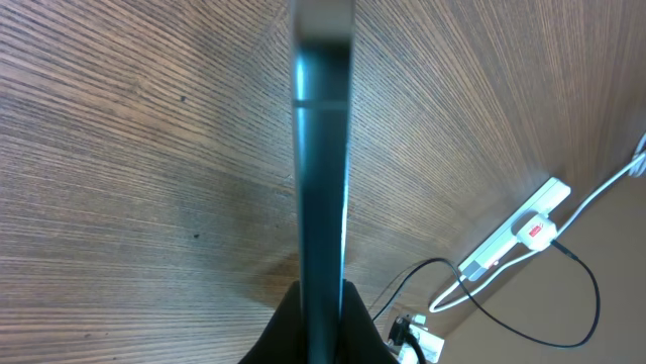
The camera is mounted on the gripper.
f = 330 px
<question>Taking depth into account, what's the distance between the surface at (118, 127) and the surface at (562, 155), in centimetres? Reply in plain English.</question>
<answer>Somewhere around 52.8 centimetres.</answer>
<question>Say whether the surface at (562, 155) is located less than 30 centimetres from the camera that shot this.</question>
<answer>No</answer>
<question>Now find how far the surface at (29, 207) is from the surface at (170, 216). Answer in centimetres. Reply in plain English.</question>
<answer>Just about 6.2 centimetres.</answer>
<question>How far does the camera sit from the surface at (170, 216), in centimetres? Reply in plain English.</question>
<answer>The surface at (170, 216) sits about 19.0 centimetres away.</answer>
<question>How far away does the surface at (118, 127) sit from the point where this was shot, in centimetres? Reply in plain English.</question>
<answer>Roughly 14.7 centimetres from the viewpoint.</answer>
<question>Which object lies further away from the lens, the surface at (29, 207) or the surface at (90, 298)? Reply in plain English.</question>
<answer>The surface at (90, 298), I'd say.</answer>
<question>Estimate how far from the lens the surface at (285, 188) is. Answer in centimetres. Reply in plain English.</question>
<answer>It's 22.4 centimetres away.</answer>
